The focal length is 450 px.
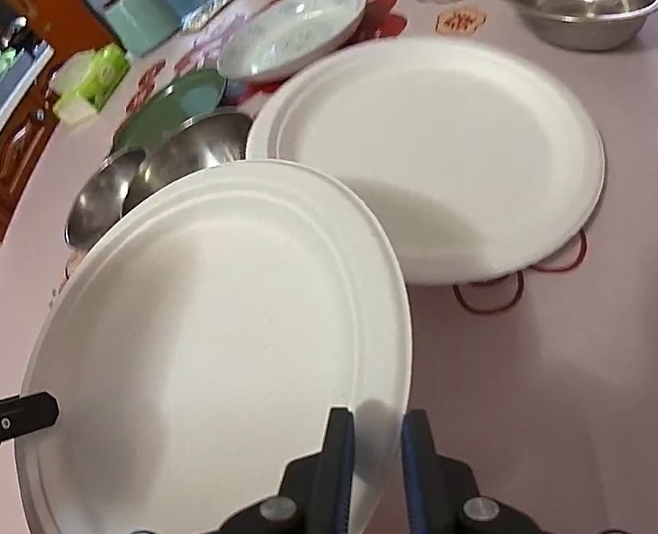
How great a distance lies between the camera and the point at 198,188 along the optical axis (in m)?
0.214

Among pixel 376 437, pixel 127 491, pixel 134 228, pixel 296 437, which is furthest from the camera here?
pixel 134 228

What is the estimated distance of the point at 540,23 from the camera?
283 mm

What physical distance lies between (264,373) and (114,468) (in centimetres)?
9.8

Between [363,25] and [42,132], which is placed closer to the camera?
[363,25]

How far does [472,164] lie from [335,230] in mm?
156

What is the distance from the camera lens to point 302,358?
160mm

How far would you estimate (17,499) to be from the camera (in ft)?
1.071

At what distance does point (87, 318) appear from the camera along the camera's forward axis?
229 millimetres

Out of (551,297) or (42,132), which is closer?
(551,297)

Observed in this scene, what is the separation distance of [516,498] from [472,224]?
0.150 m

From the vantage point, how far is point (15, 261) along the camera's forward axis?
54.9cm

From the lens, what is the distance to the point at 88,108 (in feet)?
2.139

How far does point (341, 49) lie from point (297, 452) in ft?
1.309

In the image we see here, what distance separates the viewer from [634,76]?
0.863 ft

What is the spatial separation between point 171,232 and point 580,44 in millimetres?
325

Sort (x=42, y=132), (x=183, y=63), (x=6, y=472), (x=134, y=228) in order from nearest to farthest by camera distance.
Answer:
1. (x=134, y=228)
2. (x=6, y=472)
3. (x=183, y=63)
4. (x=42, y=132)

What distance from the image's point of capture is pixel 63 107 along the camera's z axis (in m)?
0.653

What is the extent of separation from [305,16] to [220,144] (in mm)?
267

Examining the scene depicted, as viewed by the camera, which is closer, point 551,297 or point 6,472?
point 551,297

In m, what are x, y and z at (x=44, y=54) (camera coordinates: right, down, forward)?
(-1.265, -0.949, 1.513)

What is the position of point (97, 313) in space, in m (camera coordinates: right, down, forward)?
(-0.133, 0.024, 0.231)

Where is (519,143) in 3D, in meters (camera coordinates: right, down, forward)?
(0.126, -0.085, 0.273)
